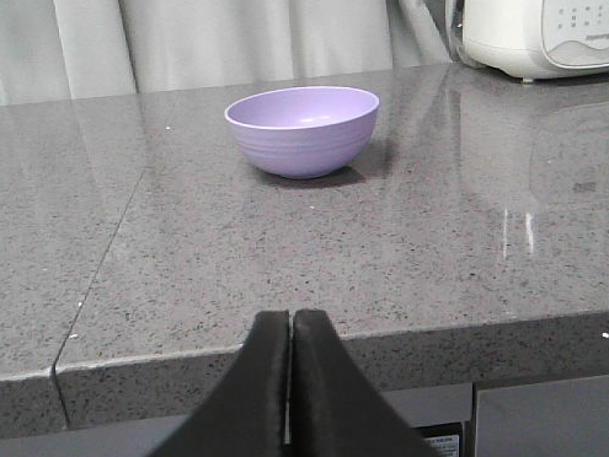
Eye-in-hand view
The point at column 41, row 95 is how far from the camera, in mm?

882 mm

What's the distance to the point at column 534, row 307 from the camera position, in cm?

33.2 cm

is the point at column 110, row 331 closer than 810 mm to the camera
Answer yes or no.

yes

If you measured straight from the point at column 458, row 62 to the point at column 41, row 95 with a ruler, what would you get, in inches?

24.1 in

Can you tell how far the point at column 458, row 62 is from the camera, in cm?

90.8 cm

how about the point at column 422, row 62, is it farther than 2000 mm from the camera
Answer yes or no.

no

